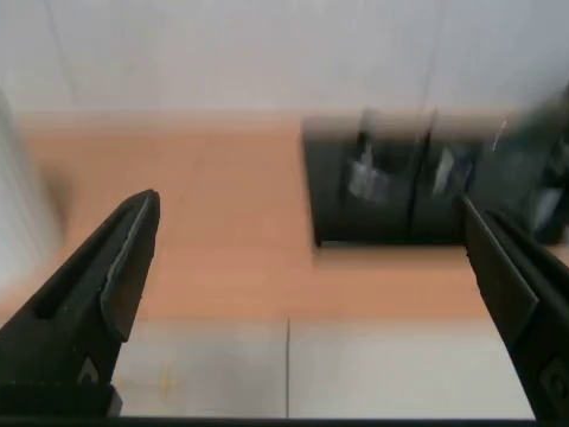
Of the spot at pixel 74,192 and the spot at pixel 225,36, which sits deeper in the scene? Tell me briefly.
Probably the spot at pixel 225,36.
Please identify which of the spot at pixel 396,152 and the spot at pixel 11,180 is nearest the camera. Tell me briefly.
The nearer one is the spot at pixel 11,180.
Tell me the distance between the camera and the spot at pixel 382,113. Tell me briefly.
About 911 millimetres from the camera.
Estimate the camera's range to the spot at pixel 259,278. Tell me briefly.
About 439 millimetres from the camera.
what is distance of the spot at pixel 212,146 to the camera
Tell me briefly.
Its depth is about 703 millimetres.
